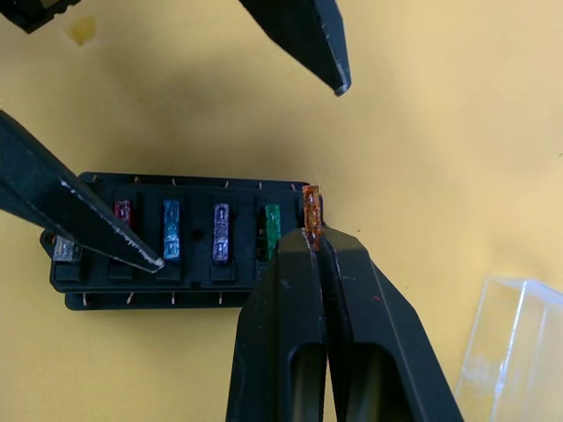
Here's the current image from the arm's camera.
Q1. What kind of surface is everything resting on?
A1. Everything rests on a plain, yellowish-tan surface.

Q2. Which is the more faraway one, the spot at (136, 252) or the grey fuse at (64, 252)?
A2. The grey fuse at (64, 252)

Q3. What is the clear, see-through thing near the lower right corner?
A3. A clear plastic container

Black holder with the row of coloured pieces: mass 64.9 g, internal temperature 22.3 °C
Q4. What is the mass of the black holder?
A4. The black holder has a mass of 64.9 g.

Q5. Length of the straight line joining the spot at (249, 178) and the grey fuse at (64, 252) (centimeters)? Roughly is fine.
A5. Around 8 cm

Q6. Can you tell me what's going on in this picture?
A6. Black gripper jaws hold a small orange-brown piece over the right end of a dark holder. The holder has a row of small glittery pieces in different colours. A clear plastic container sits off to the side, and other dark gripper fingers reach in from the edges.

